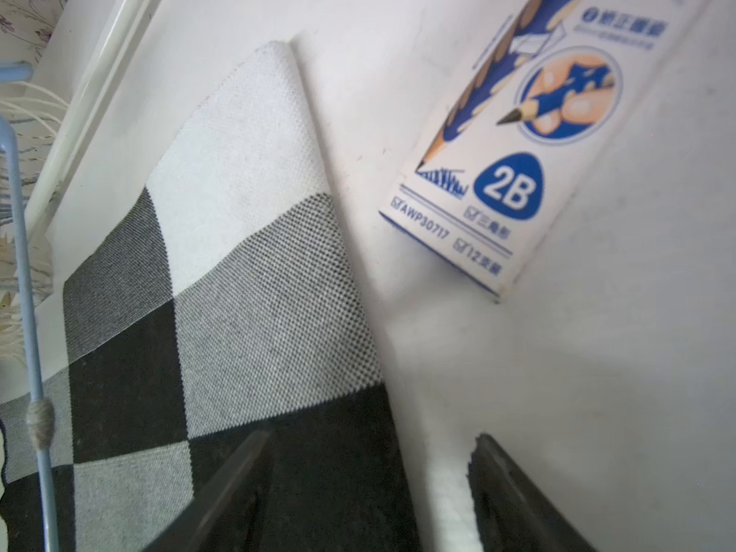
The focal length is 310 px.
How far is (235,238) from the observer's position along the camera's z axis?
0.158m

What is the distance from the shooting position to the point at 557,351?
91 millimetres

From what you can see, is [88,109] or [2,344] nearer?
[88,109]

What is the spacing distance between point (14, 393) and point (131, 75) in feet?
1.081

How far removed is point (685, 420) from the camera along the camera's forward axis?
0.077 m

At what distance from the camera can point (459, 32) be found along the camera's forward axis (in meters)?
0.111

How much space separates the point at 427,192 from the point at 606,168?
49 millimetres

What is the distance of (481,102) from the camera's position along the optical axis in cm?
9.4

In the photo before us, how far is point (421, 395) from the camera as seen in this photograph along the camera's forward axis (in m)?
0.111

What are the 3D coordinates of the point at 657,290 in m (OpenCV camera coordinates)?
(0.075, 0.004, 0.081)

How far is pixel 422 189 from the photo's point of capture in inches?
3.99

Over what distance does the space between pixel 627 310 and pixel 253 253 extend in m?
0.143

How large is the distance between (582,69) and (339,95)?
92 millimetres

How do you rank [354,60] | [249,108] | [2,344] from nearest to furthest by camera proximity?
[354,60], [249,108], [2,344]

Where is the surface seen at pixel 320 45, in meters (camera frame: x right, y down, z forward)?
(-0.023, -0.101, 0.146)

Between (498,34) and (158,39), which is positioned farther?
(158,39)

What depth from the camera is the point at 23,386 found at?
312 mm

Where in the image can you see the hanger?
(23,249)
